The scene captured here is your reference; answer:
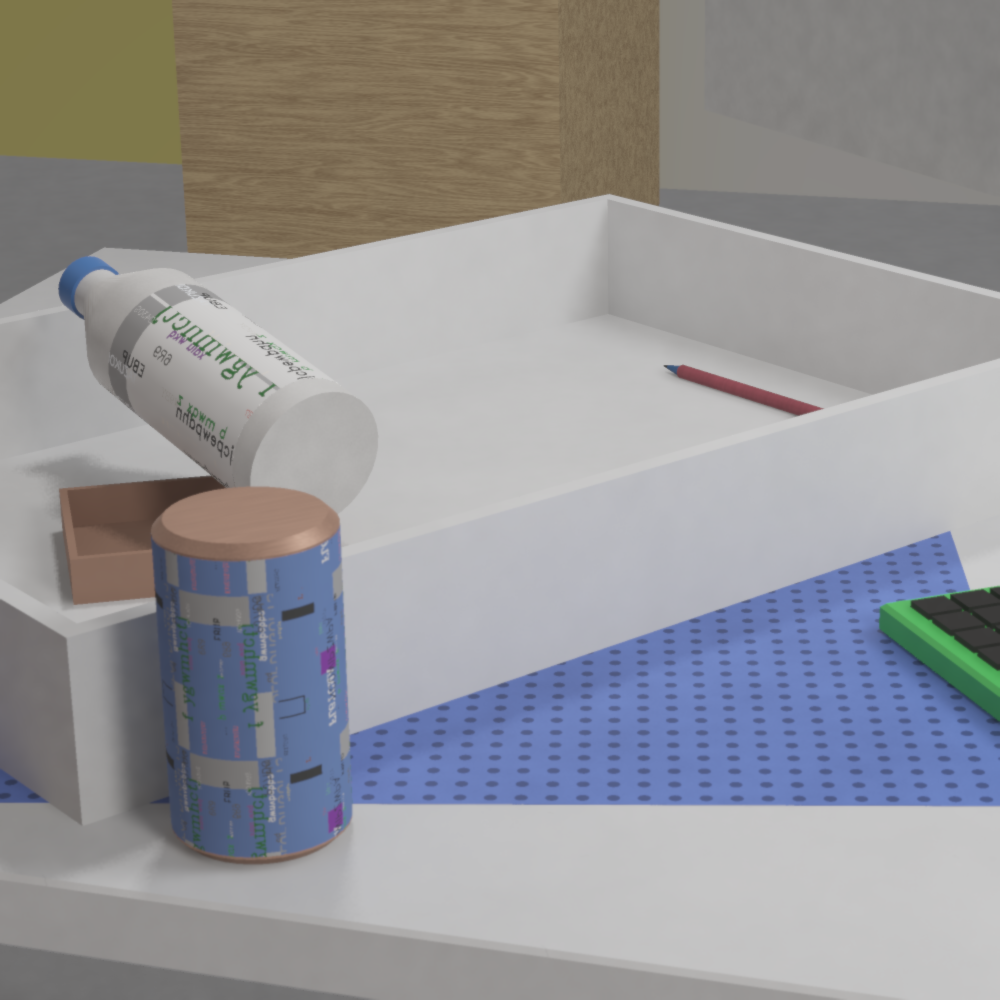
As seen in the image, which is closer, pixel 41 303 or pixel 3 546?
pixel 3 546

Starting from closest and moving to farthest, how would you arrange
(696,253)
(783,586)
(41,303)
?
(783,586) < (696,253) < (41,303)

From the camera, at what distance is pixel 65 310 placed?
1326 millimetres

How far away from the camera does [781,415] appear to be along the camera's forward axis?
136.9 centimetres

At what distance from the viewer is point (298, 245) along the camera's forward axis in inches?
130.39

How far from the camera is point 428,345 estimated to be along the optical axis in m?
1.484

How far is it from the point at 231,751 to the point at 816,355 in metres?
0.630

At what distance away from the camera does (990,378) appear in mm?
1196

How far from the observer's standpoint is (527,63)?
3.137 metres

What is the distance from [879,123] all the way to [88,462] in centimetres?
475.3

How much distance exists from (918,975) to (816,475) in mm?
355

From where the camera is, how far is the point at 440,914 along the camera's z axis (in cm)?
86.8

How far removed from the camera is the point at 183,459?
1.319 metres

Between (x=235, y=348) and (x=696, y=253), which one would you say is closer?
(x=235, y=348)

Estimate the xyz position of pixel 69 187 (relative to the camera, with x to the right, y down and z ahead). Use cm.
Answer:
(-98.2, -71.3, 580.5)

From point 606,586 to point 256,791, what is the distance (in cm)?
23.4

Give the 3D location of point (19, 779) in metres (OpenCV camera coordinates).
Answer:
(-0.183, 0.107, 0.970)
